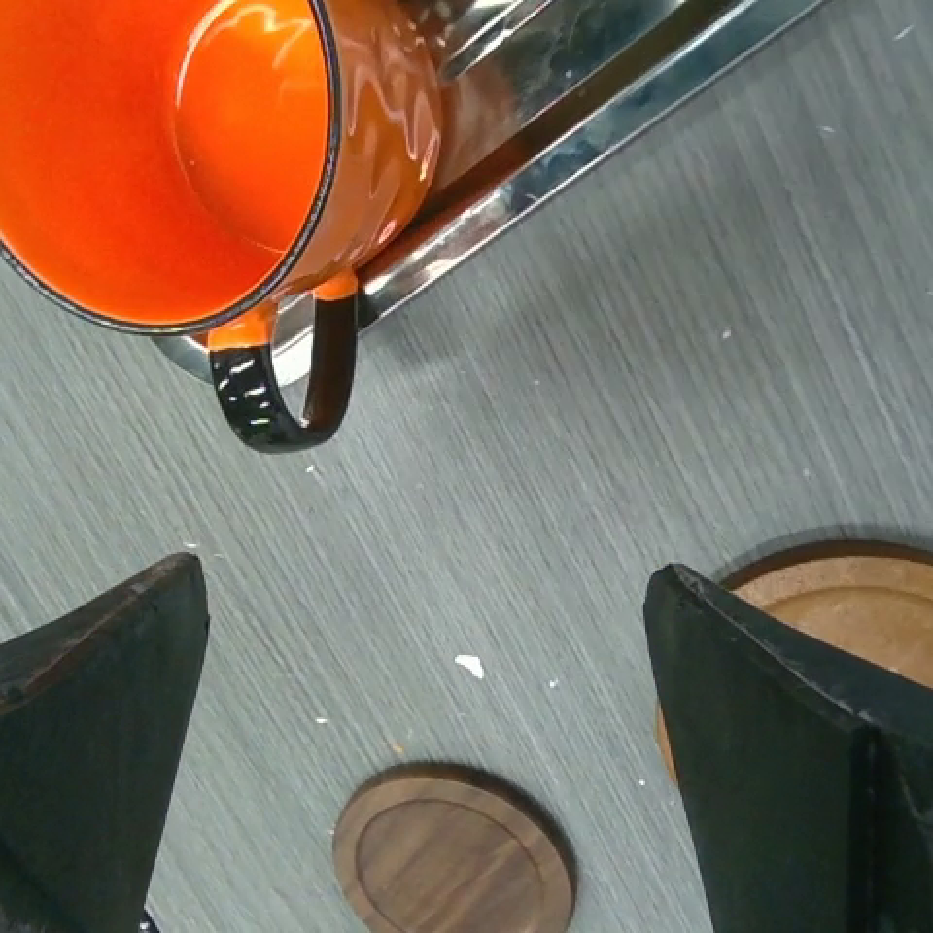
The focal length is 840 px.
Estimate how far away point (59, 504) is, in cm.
30.1
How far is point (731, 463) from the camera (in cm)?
23.5
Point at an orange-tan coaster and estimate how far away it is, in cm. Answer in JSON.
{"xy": [877, 597], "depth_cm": 22.8}
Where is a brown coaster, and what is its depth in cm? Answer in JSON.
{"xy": [453, 865], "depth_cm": 29.9}
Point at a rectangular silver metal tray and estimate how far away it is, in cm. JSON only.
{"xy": [568, 72], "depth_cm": 21.3}
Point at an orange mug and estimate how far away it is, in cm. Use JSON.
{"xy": [195, 137], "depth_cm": 23.3}
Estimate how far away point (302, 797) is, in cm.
31.6
